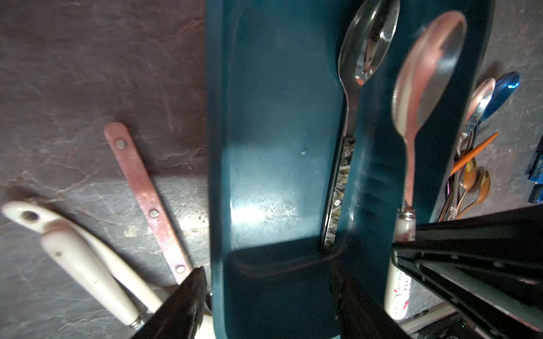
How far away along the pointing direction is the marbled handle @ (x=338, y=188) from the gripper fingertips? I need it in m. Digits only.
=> 0.086
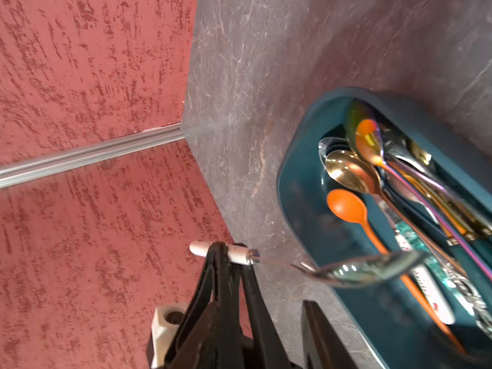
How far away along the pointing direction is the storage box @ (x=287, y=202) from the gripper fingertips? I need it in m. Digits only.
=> 0.168
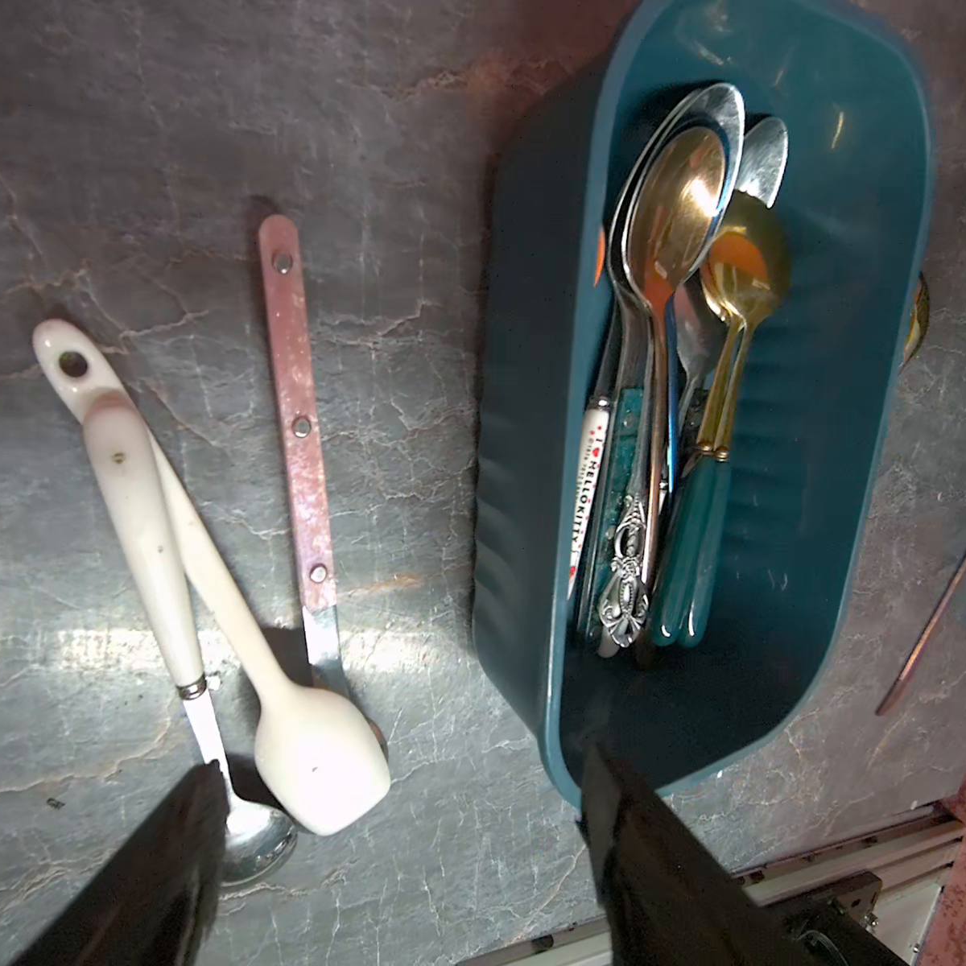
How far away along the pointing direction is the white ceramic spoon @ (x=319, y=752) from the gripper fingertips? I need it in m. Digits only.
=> 0.059
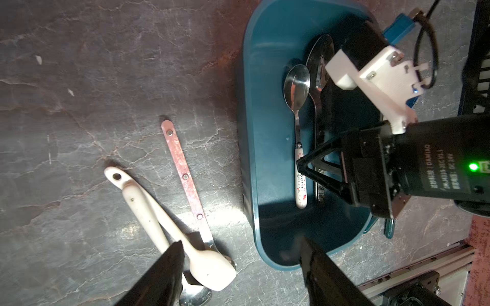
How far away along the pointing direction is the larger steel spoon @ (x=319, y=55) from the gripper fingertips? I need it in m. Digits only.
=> 0.169
